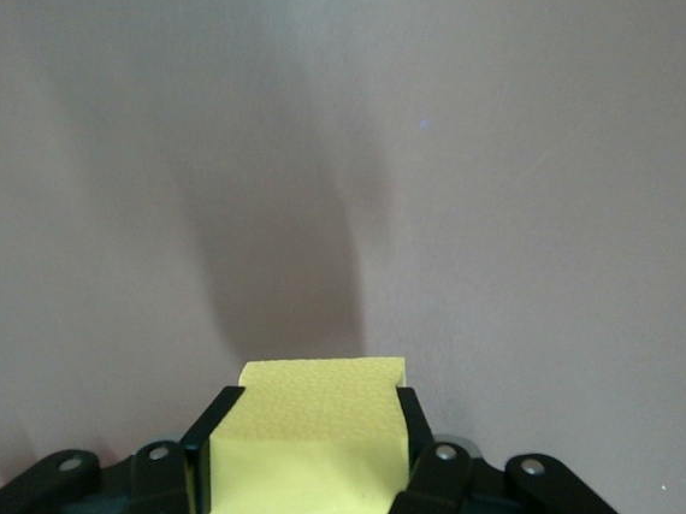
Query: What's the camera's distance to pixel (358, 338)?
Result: approximately 24.2 cm
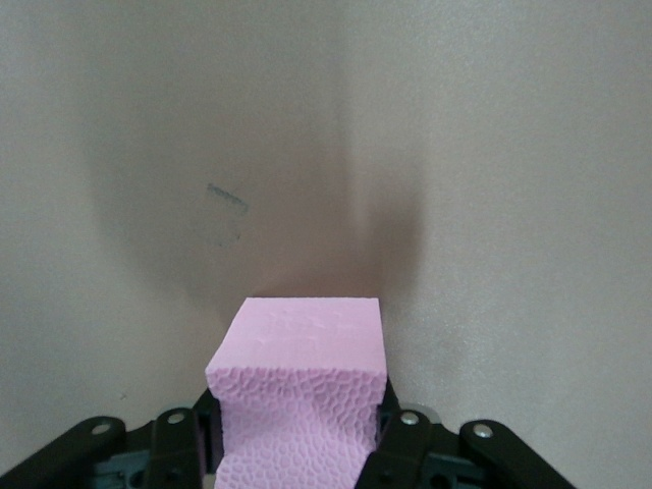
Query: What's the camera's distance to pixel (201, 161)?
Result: approximately 16.8 cm
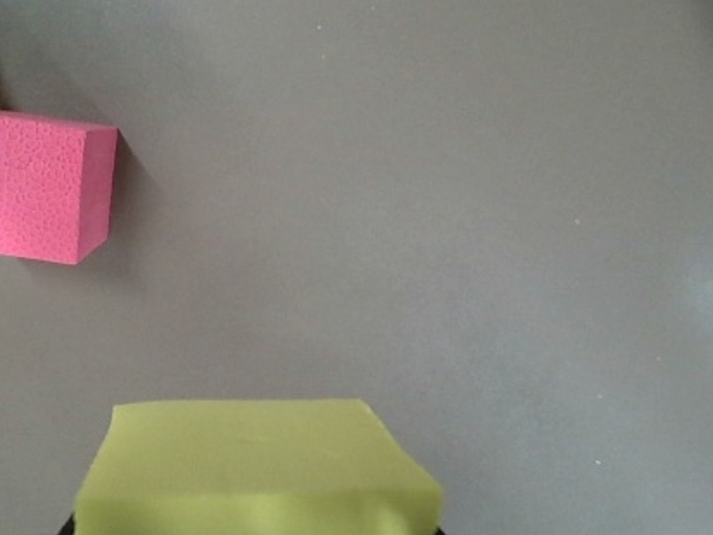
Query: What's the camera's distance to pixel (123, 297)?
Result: approximately 35.5 cm
